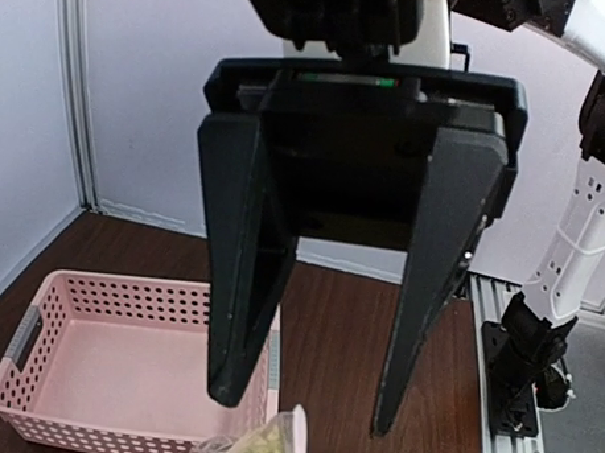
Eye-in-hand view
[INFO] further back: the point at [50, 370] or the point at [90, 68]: point at [90, 68]
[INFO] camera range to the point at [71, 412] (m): 0.429
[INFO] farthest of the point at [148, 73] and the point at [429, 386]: point at [148, 73]
